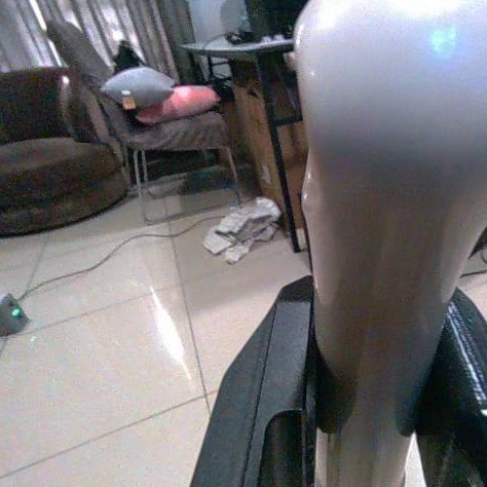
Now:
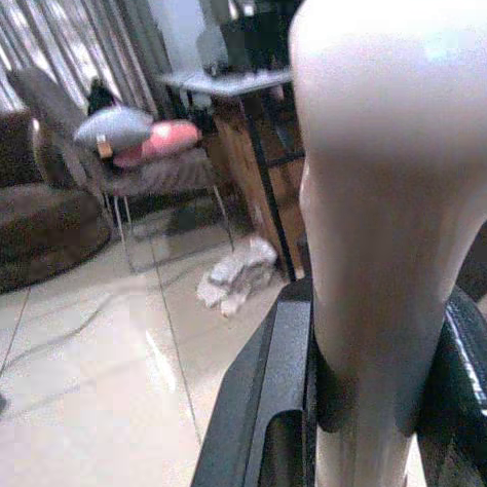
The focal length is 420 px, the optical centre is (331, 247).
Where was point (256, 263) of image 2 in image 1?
[261, 217]
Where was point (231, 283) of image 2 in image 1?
[236, 234]
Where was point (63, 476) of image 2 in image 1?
[77, 378]
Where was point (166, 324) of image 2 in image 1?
[175, 266]
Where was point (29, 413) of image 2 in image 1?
[48, 330]
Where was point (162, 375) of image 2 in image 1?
[168, 307]
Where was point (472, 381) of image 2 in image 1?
on the gripper
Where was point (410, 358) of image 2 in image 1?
on the gripper
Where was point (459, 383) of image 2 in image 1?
on the gripper
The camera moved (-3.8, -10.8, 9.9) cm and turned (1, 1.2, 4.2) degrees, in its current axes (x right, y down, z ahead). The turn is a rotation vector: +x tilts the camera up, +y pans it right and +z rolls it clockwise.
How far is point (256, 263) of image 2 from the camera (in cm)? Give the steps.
Match in image 1: (261, 217)
Lens distortion: small
With the camera's turn undone = (261, 217) rotated by (-1, -1.2, -4.2) degrees = (250, 230)
Disparity in y = 230 - 263 = -33 px
Pixels from centre = 230 - 247 = -17 px
Depth = (focal length * move down - pixels from centre * move ahead) / disparity = (420 * (-10.8) - (-17) * 9.9) / (-33) = (-4536 - (-168.3)) / (-33) = -4367.7 / (-33) = 132.4 cm
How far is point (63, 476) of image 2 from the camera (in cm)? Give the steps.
Match in image 1: (77, 378)
Lens distortion: small
With the camera's turn undone = (77, 378) rotated by (-1, -1.2, -4.2) degrees = (74, 407)
Disparity in y = 407 - 476 = -69 px
Pixels from centre = 407 - 247 = 160 px
Depth = (focal length * move down - pixels from centre * move ahead) / disparity = (420 * (-10.8) - 160 * 9.9) / (-69) = (-4536 - 1584) / (-69) = -6120 / (-69) = 88.7 cm
